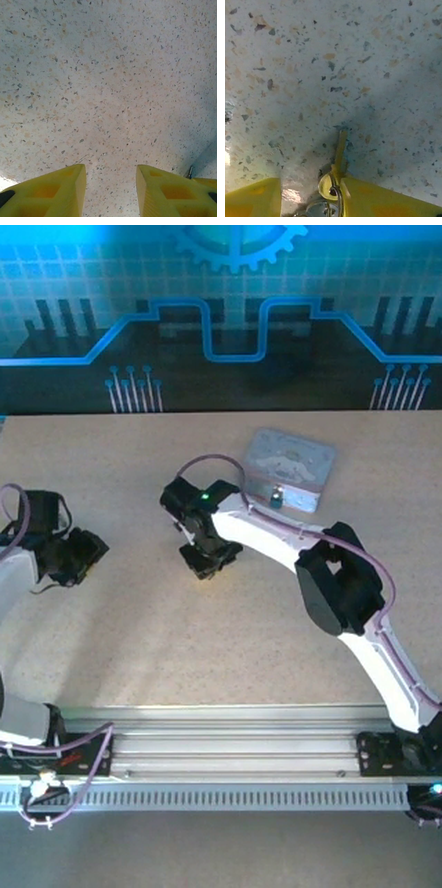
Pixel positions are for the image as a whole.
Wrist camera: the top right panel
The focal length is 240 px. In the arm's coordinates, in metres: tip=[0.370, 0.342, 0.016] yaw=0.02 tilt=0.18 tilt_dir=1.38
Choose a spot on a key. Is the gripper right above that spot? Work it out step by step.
Key: at (318, 214)
Where the gripper would land: (309, 186)
Offset right in the image ≈ 0.004 m
Offset up in the image ≈ -0.013 m
Image right, in the arm's axes = (cos(yaw), sin(yaw)) = (cos(0.02), sin(0.02)) = (1.000, 0.020)
Image up, in the arm's axes = (-sin(yaw), cos(yaw)) = (-0.020, 1.000)
Move = offset right × image right + offset up × image up = 0.004 × (1.000, 0.020) + (-0.013) × (-0.020, 1.000) = (0.004, -0.013) m
Target = tip + move = (0.370, 0.342) + (0.004, -0.013) = (0.374, 0.329) m
Length of the move = √(0.004² + (-0.013)²) = 0.014 m
Lined up (within 0.02 m)? 0.014 < 0.02, so yes
